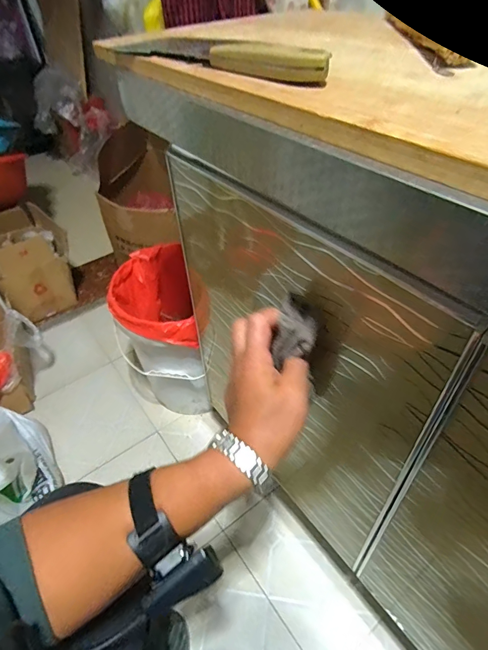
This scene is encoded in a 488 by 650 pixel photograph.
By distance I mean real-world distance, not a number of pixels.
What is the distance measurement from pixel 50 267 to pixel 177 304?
45.1 centimetres

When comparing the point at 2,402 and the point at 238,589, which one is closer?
the point at 238,589

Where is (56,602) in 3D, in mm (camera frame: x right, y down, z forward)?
(-145, 214, 300)

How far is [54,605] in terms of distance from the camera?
11.78 inches

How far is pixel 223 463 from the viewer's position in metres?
0.352

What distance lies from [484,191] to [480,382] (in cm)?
15.1

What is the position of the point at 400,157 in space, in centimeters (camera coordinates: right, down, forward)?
(9.1, -9.7, 22.7)

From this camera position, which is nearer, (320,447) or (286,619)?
(286,619)

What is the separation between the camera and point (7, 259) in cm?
110.4

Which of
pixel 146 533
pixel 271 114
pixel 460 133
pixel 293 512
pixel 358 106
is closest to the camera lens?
pixel 460 133

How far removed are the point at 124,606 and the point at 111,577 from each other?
0.055 metres

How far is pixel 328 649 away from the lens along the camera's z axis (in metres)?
0.661

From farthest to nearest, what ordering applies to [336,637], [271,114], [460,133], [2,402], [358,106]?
[2,402]
[336,637]
[271,114]
[358,106]
[460,133]

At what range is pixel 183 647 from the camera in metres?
0.653

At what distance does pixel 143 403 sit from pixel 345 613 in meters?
0.641

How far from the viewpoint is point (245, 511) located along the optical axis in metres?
0.830

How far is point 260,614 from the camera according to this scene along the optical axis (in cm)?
70.9

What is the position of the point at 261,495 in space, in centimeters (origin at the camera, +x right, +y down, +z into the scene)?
(3.9, 37.1, 84.6)

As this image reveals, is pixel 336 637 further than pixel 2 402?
No

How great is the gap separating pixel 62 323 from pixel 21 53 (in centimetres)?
174.3

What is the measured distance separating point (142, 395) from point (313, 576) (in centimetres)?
58.5

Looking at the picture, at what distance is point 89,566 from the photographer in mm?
313

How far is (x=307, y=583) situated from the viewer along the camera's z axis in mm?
734
